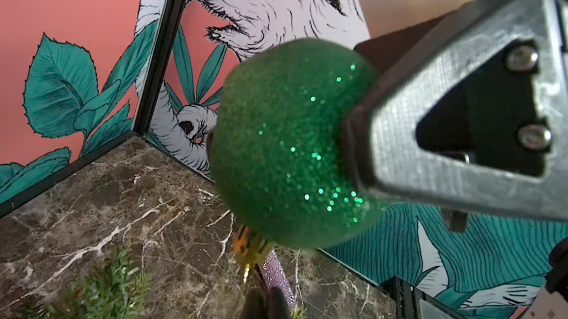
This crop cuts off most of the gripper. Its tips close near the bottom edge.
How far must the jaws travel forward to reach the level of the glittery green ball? About 0.009 m.
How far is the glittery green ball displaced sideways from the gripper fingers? Close to 0.007 m to the right.
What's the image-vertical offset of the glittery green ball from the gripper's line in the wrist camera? Offset is 0.059 m up.
